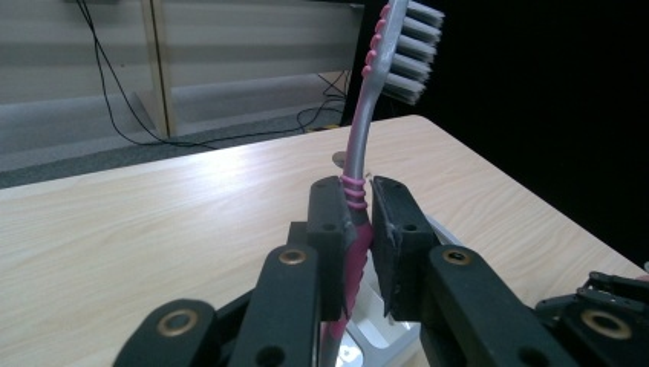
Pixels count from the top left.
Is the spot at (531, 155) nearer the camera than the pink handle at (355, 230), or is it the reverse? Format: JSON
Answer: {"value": "pink handle at (355, 230)"}
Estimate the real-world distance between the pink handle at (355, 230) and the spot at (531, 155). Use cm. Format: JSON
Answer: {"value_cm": 105.6}
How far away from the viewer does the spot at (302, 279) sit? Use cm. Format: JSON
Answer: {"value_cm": 6.4}
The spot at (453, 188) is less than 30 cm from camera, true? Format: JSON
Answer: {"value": false}
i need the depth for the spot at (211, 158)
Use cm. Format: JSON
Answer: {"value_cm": 44.8}
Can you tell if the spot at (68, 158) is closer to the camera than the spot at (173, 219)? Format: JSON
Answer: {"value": false}
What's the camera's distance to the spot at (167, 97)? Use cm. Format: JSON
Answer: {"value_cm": 141.3}
